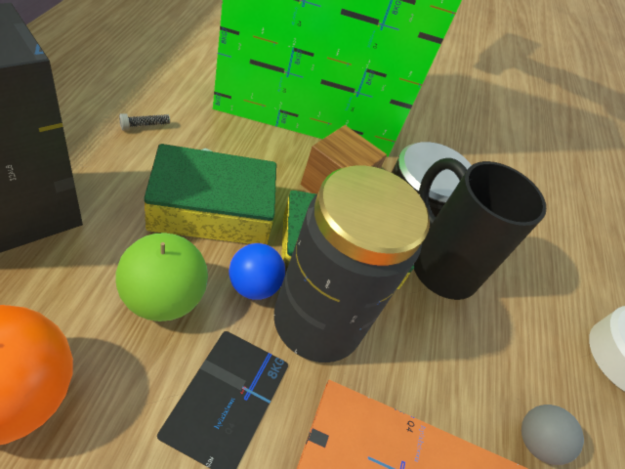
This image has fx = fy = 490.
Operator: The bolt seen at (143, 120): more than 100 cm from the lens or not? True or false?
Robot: false
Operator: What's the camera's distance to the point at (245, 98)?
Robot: around 49.4 cm
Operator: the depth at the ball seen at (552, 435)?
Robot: around 32.8 cm
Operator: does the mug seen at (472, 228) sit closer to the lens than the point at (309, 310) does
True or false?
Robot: false
